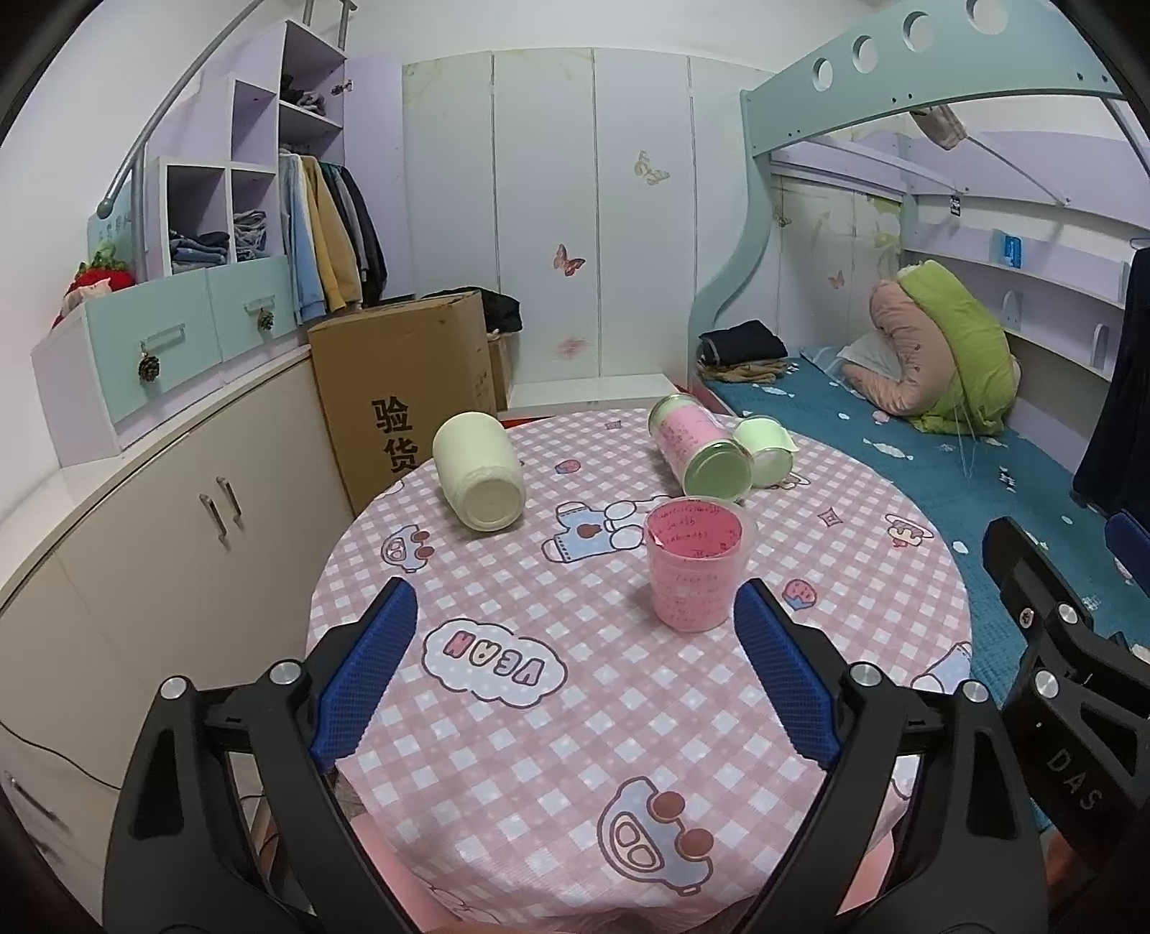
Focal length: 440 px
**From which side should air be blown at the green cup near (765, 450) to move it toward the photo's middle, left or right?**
right

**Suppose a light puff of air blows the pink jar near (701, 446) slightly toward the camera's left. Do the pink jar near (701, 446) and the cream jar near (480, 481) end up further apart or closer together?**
closer together

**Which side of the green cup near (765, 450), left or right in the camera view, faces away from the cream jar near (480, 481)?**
right

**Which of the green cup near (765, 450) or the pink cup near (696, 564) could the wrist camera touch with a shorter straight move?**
the pink cup

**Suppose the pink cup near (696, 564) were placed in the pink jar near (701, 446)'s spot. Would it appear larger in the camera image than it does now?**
no

